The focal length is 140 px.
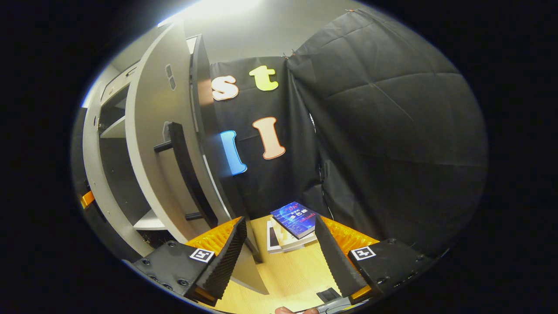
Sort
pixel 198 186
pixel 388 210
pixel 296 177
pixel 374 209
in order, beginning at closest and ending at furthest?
pixel 198 186 → pixel 388 210 → pixel 374 209 → pixel 296 177

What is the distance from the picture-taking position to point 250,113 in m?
0.864

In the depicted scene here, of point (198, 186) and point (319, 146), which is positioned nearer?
point (198, 186)

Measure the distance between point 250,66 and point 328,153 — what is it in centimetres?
97.6

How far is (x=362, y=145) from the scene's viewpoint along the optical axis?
603 mm

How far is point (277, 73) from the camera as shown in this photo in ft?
3.072

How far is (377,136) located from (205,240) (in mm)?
680

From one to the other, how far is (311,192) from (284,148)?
0.414 metres

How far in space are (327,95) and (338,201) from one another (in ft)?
2.488

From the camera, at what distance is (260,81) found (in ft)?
2.918

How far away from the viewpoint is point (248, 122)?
862 millimetres

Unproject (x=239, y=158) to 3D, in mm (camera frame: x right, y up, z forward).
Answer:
(-247, 11, 844)

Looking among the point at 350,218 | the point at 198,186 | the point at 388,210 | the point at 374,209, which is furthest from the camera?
the point at 350,218

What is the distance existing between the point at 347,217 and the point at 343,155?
473mm

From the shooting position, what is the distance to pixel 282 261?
44.3cm

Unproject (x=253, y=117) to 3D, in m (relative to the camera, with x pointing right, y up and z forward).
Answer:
(-0.176, 0.319, 0.873)

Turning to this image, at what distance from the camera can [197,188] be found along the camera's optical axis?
0.125 m

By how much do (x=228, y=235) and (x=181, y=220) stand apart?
61mm

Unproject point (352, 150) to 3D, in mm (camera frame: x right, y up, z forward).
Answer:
(396, 61, 692)

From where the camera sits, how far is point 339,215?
2.748ft

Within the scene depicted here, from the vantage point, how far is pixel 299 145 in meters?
0.980

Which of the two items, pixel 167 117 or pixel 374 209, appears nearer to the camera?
pixel 167 117

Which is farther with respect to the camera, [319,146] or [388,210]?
[319,146]
